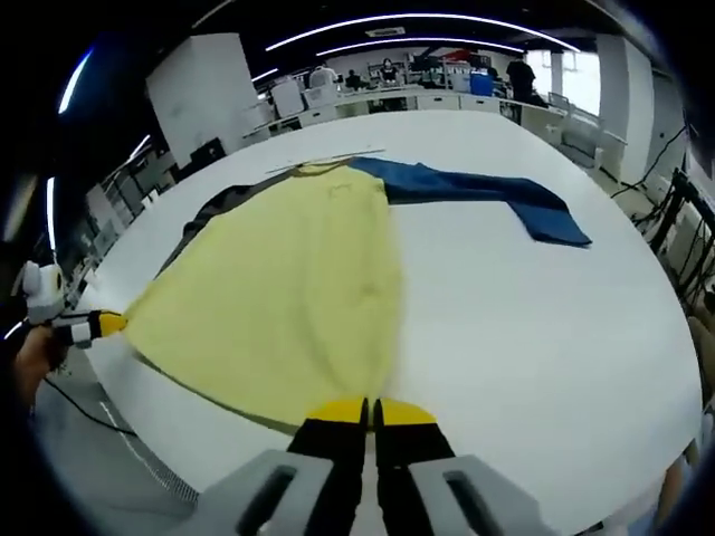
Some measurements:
Measured from the camera, the surface at x=546, y=233 is 20 centimeters away.
As the crow flies, the surface at x=437, y=257 to the surface at x=526, y=316 is 10 centimeters.
The distance from the camera to the surface at x=526, y=316 comes out to 15 centimeters.
The z-distance from the camera to the surface at x=568, y=257 is 18 centimeters.
The depth of the surface at x=174, y=310 is 21 centimeters.
The distance from the camera to the surface at x=530, y=338 is 14 centimeters.
The surface at x=174, y=310 and the surface at x=568, y=257 sit about 45 centimeters from each other.
A string stretched from the surface at x=530, y=338 to the surface at x=202, y=396 would measure 27 centimeters.
